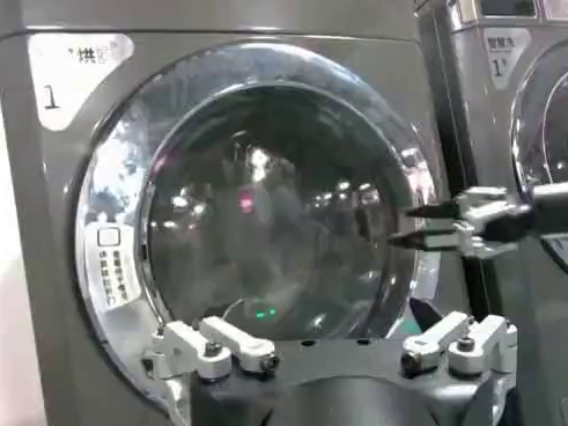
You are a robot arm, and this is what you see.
1. which one is more distant pixel (314, 206) or pixel (123, 281)
pixel (314, 206)
2. Which of these two is further from the camera: pixel (135, 242), pixel (303, 112)?
pixel (303, 112)
3. What's the as-the-crow-flies distance from pixel (314, 206) to the door seen at (265, 207)?
approximately 8.2cm
4. How far away from the viewer does the door seen at (265, 207) sit?
approximately 61.5cm
